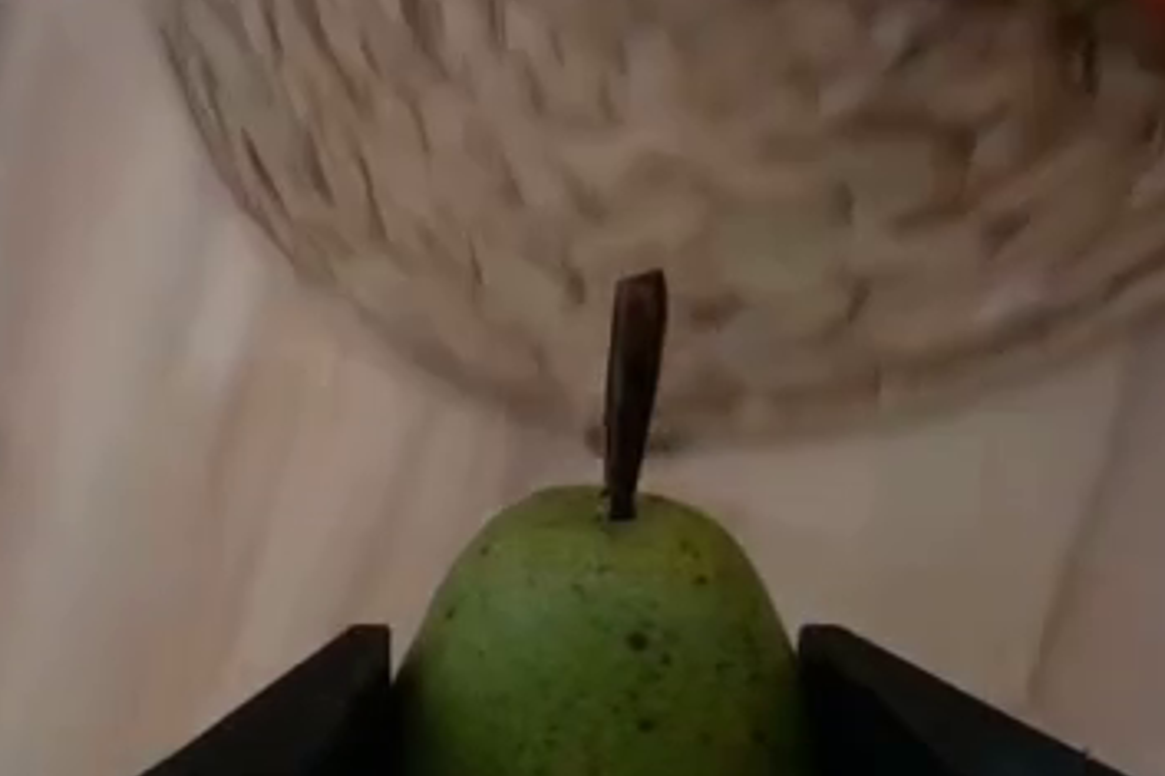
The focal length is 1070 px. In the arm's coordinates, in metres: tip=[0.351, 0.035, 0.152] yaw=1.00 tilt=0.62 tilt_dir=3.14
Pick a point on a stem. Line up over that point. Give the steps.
Stem: at (632, 397)
Going straight down, the gripper lands at: (610, 688)
Error right in the picture ~ 0.005 m
Error up in the picture ~ 0.028 m
Picture right, in the arm's axes = (cos(yaw), sin(yaw)) = (cos(1.00), sin(1.00)) = (0.540, 0.841)
Picture up, in the arm's axes = (-sin(yaw), cos(yaw)) = (-0.841, 0.540)
Move = error right * picture right + error up * picture up = 0.005 * (0.540, 0.841) + 0.028 * (-0.841, 0.540) = (-0.021, 0.019) m
Goal = tip + move = (0.351, 0.035) + (-0.021, 0.019) = (0.330, 0.054) m
Distance to move = sqrt((-0.021)**2 + 0.019**2) = 0.028 m
Lined up already (within 0.02 m)? 0.028 >= 0.02, so no
